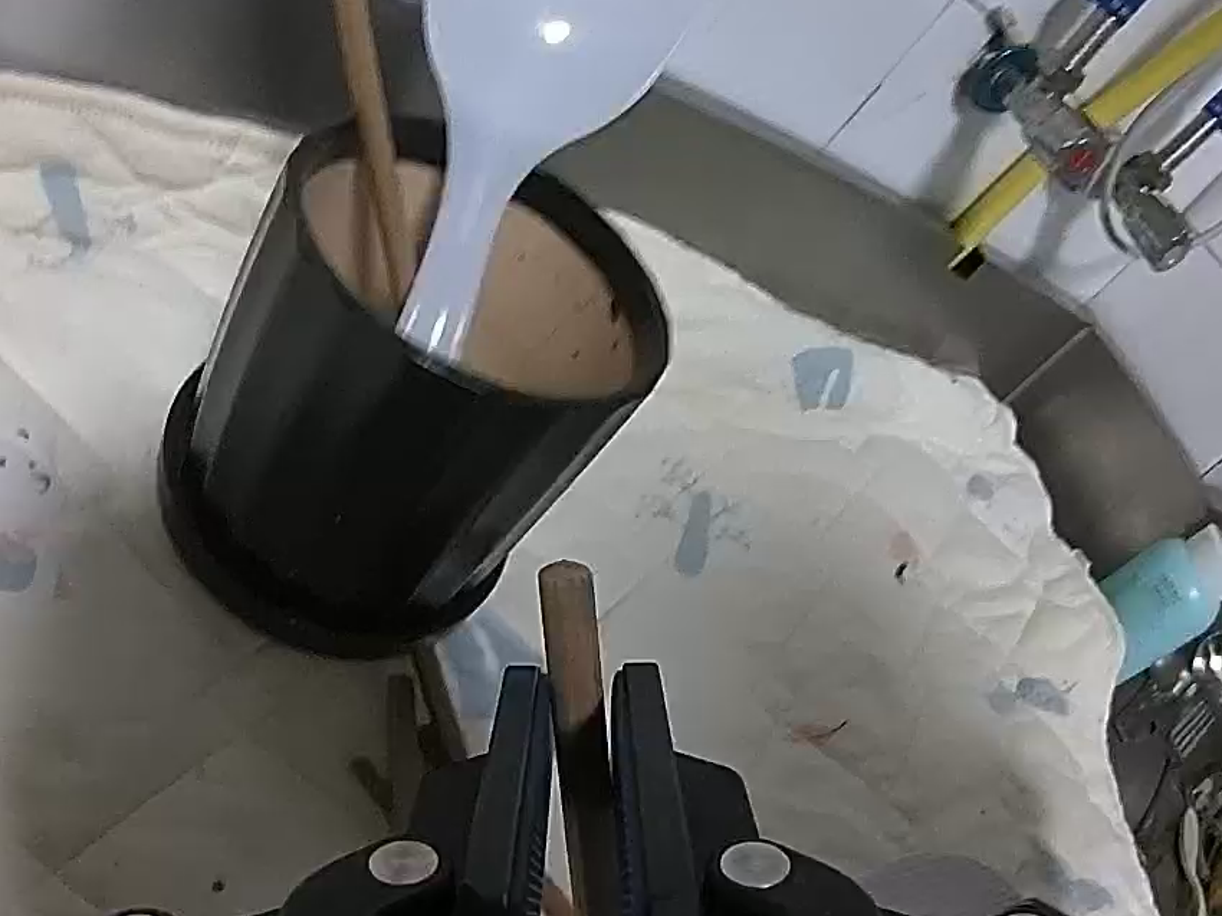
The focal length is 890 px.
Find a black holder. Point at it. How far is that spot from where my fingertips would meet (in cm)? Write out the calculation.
Where the fingertips would meet: pixel (586, 689), depth ~ 13.1 cm
Black holder: pixel (351, 488), depth ~ 19.4 cm
Ahead = object depth - fingertip depth = 19.4 - 13.1 = 6.3 cm
Right of the fingertips ~ -5.3 cm
Down from the fingertips ~ -2.8 cm
Distance = sqrt(ahead**2 + right**2 + down**2) = sqrt(6.3**2 + (-5.3)**2 + (-2.8)**2) = 8.7 cm
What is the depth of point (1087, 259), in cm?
55.0
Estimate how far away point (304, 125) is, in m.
0.29
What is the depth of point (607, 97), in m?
0.24
